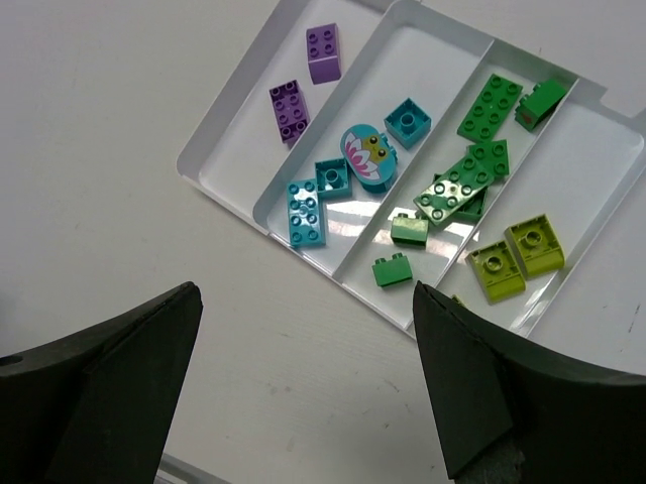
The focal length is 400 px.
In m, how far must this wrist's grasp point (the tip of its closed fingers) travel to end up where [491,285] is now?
0.241

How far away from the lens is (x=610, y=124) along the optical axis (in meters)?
0.349

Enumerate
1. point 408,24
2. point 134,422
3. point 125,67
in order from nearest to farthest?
1. point 134,422
2. point 408,24
3. point 125,67

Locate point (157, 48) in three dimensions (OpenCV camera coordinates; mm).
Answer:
(-208, -250, 491)

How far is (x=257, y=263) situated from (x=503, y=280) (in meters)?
0.237

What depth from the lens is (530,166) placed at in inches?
14.18

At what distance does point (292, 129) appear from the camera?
0.409 metres

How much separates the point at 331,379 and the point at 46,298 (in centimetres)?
36.8

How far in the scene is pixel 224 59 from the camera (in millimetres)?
464

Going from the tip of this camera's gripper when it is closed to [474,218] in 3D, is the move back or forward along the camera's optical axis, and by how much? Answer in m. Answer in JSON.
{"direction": "forward", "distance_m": 0.203}

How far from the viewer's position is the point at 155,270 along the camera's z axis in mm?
447

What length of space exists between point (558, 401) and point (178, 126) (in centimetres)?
48.7

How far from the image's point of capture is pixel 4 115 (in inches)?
21.39

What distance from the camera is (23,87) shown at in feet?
1.777

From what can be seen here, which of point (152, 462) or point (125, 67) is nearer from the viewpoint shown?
point (152, 462)

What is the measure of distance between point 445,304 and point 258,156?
350 mm

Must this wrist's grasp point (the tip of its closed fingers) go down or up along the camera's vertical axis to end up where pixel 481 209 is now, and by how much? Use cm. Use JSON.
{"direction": "up", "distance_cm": 5.0}

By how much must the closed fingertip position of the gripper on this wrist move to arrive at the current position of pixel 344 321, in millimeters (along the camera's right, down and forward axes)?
(27, 55, 236)

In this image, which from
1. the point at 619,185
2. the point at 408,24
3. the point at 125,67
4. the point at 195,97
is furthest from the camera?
the point at 125,67

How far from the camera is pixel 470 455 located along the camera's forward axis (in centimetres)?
9.3

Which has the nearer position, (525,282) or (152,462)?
(152,462)

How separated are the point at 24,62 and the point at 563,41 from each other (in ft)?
2.210

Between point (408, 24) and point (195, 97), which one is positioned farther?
point (195, 97)

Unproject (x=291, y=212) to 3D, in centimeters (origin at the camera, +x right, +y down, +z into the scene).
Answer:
(-3.1, -3.5, 38.9)

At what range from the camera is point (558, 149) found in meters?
0.356

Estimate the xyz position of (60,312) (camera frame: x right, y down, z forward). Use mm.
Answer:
(-318, 78, 473)

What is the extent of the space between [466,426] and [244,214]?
359 mm
